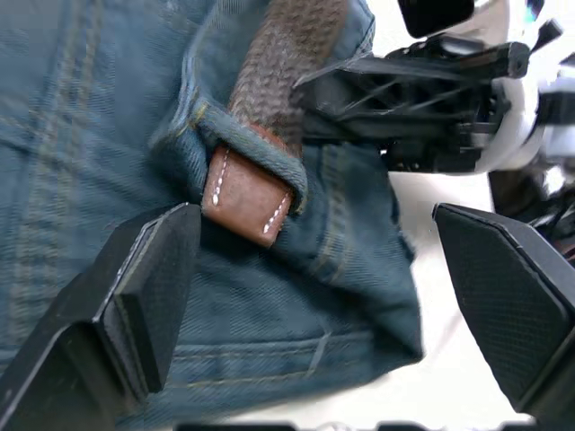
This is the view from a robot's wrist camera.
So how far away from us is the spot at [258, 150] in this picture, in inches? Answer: 4.3 in
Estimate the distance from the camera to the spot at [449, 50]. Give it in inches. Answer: 5.3 in
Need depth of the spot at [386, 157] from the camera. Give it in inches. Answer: 6.7 in
